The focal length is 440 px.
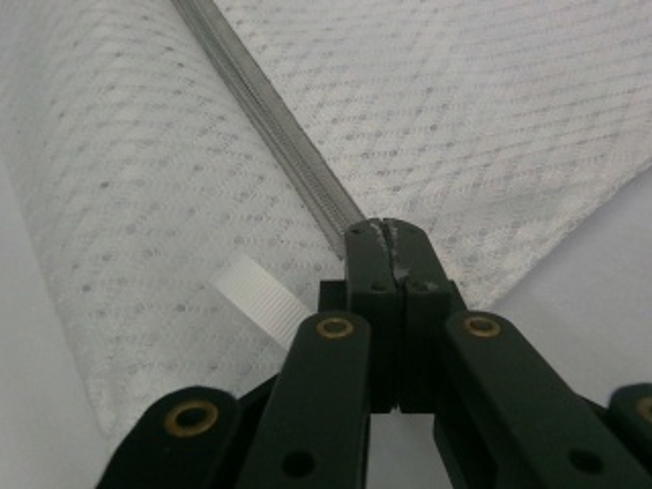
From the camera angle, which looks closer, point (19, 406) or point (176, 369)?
point (176, 369)

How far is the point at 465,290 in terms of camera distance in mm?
94

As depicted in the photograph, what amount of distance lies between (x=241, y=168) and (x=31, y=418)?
0.08 meters

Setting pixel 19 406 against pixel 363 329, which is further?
pixel 19 406

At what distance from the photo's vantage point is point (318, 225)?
10.2cm

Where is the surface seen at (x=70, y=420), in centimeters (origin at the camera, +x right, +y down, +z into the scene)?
(-6.4, 4.4, 11.5)

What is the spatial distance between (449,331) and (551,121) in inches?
3.20

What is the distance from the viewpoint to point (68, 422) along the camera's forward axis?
0.378 feet

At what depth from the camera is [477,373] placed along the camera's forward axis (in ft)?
0.19

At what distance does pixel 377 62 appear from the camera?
13.6 cm

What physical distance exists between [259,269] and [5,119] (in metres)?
0.12

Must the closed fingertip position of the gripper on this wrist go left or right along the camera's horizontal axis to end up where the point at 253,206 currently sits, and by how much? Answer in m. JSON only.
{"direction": "left", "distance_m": 0.033}

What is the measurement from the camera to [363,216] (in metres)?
0.10

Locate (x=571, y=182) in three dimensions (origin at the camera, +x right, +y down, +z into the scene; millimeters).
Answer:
(63, -16, 110)

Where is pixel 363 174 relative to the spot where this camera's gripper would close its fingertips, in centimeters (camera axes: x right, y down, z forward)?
(-0.6, -2.5, 0.6)

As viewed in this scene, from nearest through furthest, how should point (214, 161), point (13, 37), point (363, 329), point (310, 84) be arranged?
1. point (363, 329)
2. point (214, 161)
3. point (310, 84)
4. point (13, 37)

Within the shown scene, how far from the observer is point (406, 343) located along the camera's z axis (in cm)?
7.4

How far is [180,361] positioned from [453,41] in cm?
11.8

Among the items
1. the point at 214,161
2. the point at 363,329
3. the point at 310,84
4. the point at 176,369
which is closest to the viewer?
the point at 363,329

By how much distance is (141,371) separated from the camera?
3.63 inches

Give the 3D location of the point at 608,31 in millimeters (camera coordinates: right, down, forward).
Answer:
(84, -63, 125)

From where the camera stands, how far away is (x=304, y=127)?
0.12 m

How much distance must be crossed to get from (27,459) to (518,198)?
0.14 m

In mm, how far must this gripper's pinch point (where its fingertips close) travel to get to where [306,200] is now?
28

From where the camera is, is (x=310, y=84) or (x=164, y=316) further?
(x=310, y=84)

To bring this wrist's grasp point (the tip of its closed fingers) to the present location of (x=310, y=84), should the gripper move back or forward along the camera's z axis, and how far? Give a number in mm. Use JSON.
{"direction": "forward", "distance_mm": 26}

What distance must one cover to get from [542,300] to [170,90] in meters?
0.12
